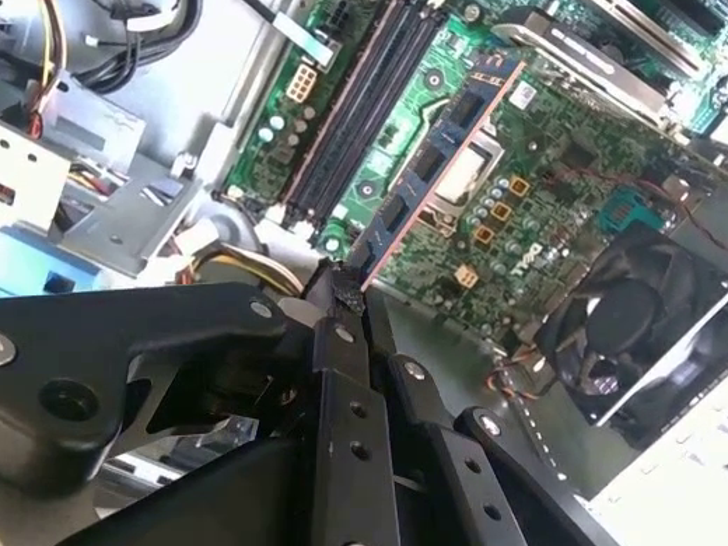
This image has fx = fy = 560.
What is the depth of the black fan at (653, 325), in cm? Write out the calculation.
Physical size ≈ 9.1 cm
Edges: (581, 411), (705, 264)
Size in pixels = √((705 − 581)² + (411 − 264)²) = 192 px
Distance from the camera = focal length × physical size / size in pixels = 560 × 9.1 / 192 = 26.5 cm
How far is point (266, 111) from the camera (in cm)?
33.3
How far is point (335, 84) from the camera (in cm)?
32.4
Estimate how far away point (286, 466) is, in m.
0.083
